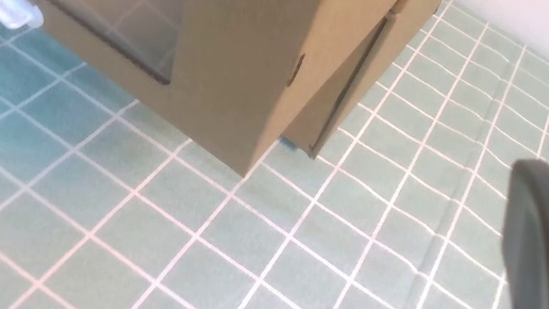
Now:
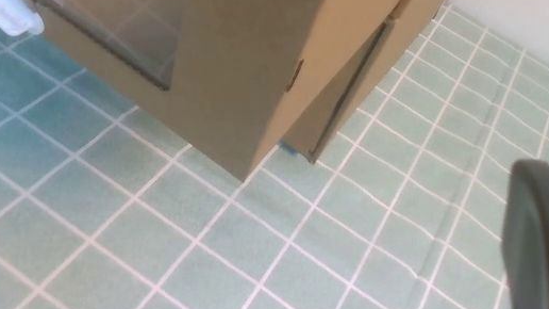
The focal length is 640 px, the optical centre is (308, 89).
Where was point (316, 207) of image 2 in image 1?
[316, 202]
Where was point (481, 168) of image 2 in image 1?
[482, 164]
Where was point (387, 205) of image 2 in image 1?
[388, 200]
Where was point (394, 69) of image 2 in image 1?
[394, 65]
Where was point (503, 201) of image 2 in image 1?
[504, 197]
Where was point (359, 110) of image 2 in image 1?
[359, 105]
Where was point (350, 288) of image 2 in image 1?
[350, 283]
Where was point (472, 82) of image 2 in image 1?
[473, 78]
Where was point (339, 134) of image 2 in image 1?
[340, 130]
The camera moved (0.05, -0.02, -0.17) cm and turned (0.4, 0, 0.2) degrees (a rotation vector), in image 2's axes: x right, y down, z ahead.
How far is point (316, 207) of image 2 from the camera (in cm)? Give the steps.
Match in image 1: (316, 202)
Lens distortion: small
Without the rotation = (316, 202) rotated by (-0.4, 0, -0.2) degrees = (316, 207)
Shift in x = 316 − 316 = 0 px, too small to triangulate
Estimated depth ≈ 45.6 cm
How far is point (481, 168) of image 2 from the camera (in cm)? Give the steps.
Match in image 1: (482, 164)
Lens distortion: small
Without the rotation = (482, 164) rotated by (-0.4, 0, -0.2) degrees = (482, 168)
Shift in x = 482 − 481 = 1 px, too small to triangulate
Estimated depth ≈ 55.6 cm
